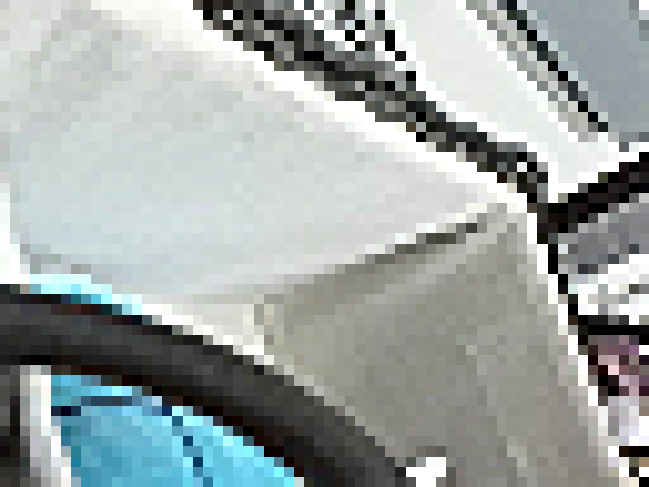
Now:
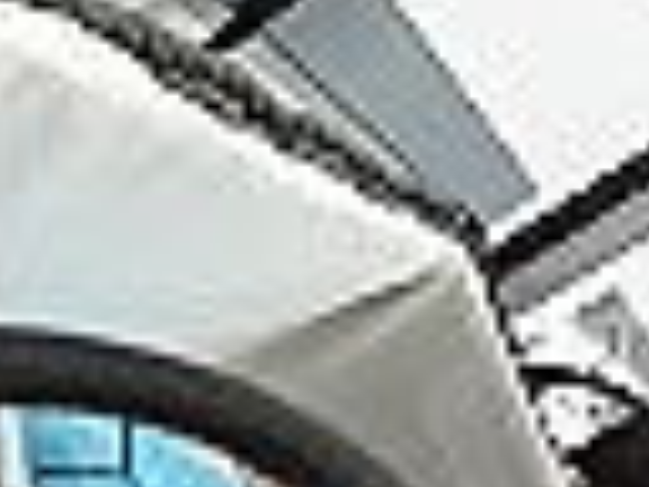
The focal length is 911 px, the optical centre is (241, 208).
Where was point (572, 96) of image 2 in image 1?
out of view
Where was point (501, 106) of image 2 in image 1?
out of view
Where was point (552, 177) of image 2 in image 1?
out of view
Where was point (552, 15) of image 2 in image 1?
out of view
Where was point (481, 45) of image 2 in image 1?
out of view
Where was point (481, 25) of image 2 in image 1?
out of view
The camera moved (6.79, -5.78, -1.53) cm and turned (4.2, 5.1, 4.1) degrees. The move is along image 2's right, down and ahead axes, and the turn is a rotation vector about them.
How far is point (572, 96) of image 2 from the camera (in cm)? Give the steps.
In image 1: out of view, so can't triangulate
Depth ≈ 134.0 cm
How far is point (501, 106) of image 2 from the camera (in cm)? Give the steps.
In image 1: out of view, so can't triangulate
Depth ≈ 128.2 cm
